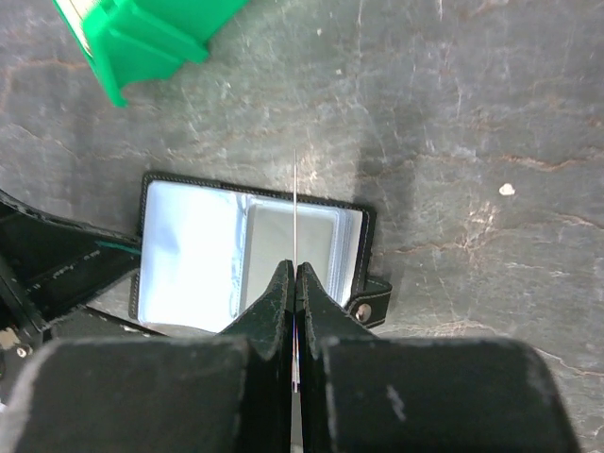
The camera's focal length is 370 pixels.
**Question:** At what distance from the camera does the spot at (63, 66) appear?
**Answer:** ~0.269 metres

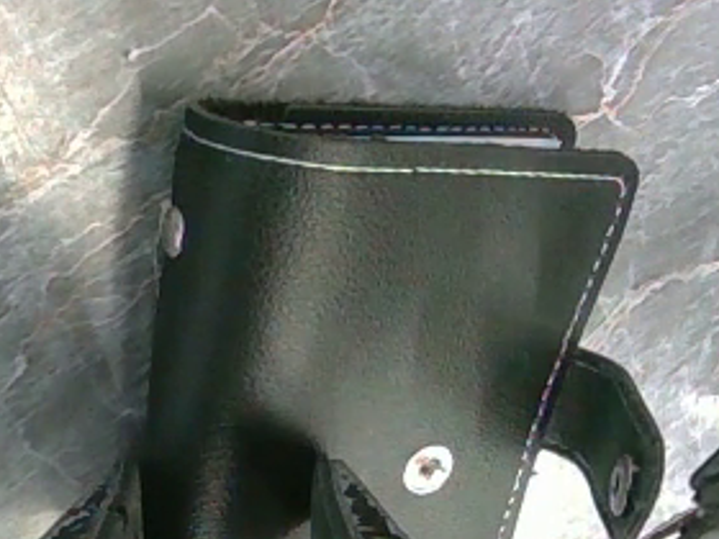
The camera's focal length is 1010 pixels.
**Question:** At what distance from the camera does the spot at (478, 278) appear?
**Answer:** ~0.148 metres

